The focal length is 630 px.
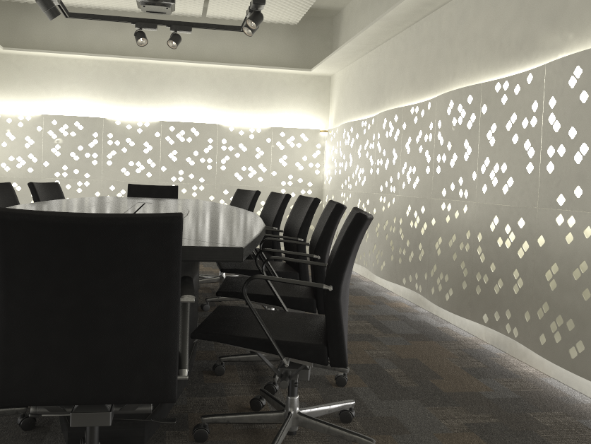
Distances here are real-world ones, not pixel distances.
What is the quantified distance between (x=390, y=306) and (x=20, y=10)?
16.0 feet

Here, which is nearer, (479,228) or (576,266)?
(576,266)

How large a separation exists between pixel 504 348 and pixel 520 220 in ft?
2.19

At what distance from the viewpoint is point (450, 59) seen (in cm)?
397

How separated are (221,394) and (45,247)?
1265 mm

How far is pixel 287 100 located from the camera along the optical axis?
695 cm

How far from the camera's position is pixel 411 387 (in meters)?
2.63

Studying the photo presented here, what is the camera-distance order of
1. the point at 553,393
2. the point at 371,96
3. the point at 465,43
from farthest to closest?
1. the point at 371,96
2. the point at 465,43
3. the point at 553,393

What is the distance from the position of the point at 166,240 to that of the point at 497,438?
4.56ft

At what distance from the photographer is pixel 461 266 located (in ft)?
11.9

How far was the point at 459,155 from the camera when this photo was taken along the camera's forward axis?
12.1 feet

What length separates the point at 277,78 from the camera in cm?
691

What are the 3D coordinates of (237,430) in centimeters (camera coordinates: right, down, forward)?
(-19, 69, 210)

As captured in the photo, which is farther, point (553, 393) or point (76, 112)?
point (76, 112)

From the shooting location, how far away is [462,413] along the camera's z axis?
2.36 m

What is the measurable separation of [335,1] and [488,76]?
10.6ft

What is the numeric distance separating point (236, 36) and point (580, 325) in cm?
521

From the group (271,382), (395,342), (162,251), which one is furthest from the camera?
(395,342)

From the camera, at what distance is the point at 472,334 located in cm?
362

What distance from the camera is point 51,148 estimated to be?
6380 mm

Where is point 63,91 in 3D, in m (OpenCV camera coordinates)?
(-2.43, -1.37, 6.49)

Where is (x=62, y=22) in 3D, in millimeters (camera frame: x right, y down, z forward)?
(-2437, -2086, 6440)
